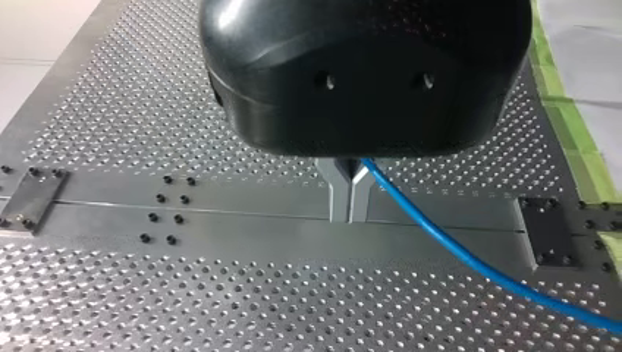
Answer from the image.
Which has the larger depth value, pixel (132, 135) or the table at (147, 294)?
A. the table at (147, 294) B. pixel (132, 135)
B
Depth comparison between pixel (257, 292) and pixel (189, 22): which is farther?
A. pixel (257, 292) B. pixel (189, 22)
B
Tell me how far into the scene pixel (135, 128) sits, measured from the camera.
A. 638 mm B. 910 mm
A
Estimate the real-world distance between the table at (147, 294) and pixel (247, 282).
A. 194 mm B. 56 mm C. 104 mm D. 30 mm
C
Depth to pixel (247, 282), please.
A. 484 mm B. 891 mm
A
Pixel (112, 207) is it farther from camera than pixel (122, 298)?
A. No B. Yes
B
From pixel (132, 135), how far is pixel (112, 207)?
A. 73 mm B. 128 mm
B
